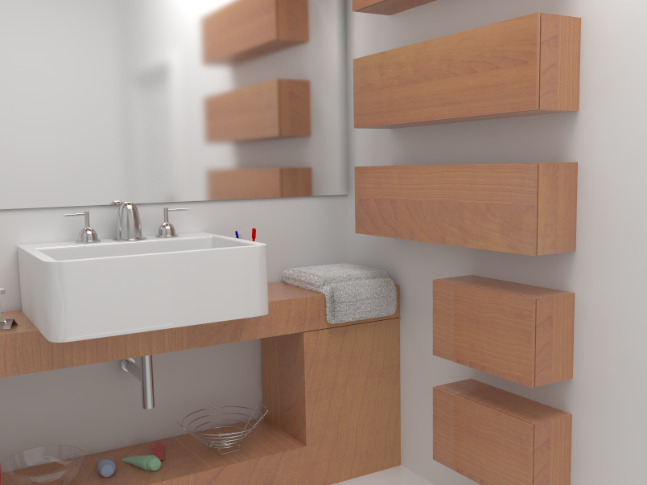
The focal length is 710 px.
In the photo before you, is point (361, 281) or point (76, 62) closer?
point (76, 62)

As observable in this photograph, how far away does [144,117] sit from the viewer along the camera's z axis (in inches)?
98.3

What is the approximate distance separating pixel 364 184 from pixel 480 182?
60 cm

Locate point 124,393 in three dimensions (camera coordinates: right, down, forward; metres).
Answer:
(-0.71, 0.54, 2.55)

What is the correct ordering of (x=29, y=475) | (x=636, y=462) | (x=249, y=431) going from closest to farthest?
(x=636, y=462) < (x=29, y=475) < (x=249, y=431)

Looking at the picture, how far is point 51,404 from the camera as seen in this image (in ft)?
7.94

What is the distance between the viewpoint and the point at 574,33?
190 cm

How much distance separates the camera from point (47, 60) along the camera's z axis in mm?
2321

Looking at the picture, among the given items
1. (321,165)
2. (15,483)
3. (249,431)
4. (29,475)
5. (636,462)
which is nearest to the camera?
(636,462)

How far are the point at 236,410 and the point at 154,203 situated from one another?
2.87ft

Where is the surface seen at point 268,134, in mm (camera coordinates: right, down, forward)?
(-212, -414, 2746)

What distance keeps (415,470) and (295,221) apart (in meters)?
1.06

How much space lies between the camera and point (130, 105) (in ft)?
8.10

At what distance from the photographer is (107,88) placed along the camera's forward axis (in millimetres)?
2424

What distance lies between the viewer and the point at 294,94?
2.79 metres

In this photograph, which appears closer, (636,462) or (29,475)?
(636,462)

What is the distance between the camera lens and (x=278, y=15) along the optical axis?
2726 mm

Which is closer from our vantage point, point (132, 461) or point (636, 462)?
point (636, 462)

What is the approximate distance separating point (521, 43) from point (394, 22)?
817 mm

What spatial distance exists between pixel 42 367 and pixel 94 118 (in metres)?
0.86

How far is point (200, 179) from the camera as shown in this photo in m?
2.62

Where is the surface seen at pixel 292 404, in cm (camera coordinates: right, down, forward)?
(-11, 59, 261)

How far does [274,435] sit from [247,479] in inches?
9.8
